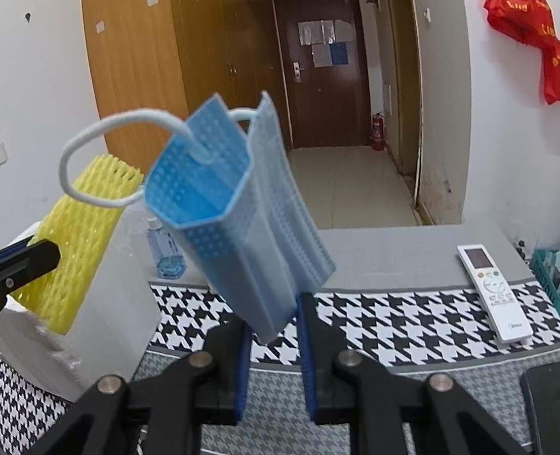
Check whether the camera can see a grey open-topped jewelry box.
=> Nope.
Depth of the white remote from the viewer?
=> Its depth is about 12.0 inches.
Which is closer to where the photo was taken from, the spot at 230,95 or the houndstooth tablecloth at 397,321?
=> The houndstooth tablecloth at 397,321 is nearer.
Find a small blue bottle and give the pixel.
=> 167,251
